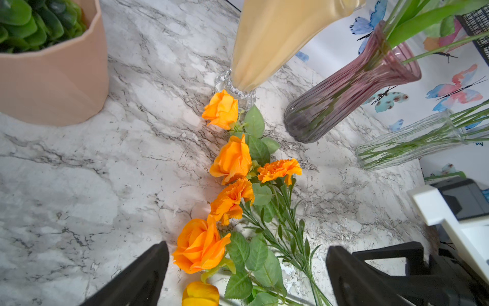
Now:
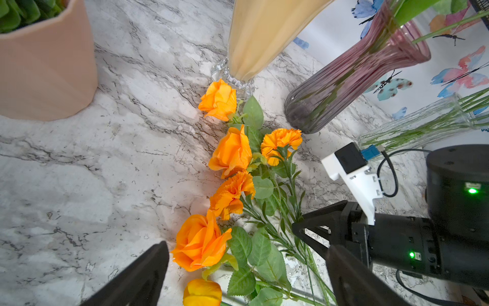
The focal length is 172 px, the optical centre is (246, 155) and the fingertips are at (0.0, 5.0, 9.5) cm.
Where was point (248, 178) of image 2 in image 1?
[248, 185]
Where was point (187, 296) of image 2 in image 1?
[186, 298]
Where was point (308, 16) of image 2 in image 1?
[308, 35]
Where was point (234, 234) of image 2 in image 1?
[233, 239]
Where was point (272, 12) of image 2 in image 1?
[274, 32]
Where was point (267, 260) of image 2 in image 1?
[264, 266]
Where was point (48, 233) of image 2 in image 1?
[56, 233]
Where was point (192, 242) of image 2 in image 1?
[192, 245]
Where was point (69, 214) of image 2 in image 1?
[77, 214]
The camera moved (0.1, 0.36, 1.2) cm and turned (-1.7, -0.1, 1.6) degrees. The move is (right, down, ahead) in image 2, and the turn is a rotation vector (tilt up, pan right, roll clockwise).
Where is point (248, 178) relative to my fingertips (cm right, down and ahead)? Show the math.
Same point in image 1: (248, 185)
Lens distortion: small
With the camera's turn undone = (248, 185) rotated by (1.7, 0.1, -1.6) degrees = (249, 180)
Shift in y = 180 − 178 = 2 px, too small to triangulate
Depth ≈ 23.1 cm
Right of the camera ≈ 0.3 cm
Down from the camera ≈ 2.8 cm
Offset = (right, down, depth) − fingertips = (0.3, 2.8, 23.1) − (0.0, 5.0, 9.5) = (0.3, -2.2, 13.6) cm
Would the fingertips close on that exact spot? no
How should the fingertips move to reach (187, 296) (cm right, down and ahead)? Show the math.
Same point in image 1: (186, 298)
Lens distortion: small
With the camera's turn undone = (186, 298) rotated by (1.7, 0.1, -1.6) degrees = (192, 291)
Shift in x = 192 − 187 = 5 px, too small to triangulate
Depth ≈ 18.4 cm
Right of the camera ≈ -6.4 cm
Down from the camera ≈ 14.2 cm
Offset = (right, down, depth) − fingertips = (-6.4, 14.2, 18.4) − (0.0, 5.0, 9.5) = (-6.4, 9.2, 8.9) cm
Would the fingertips close on that exact spot? no
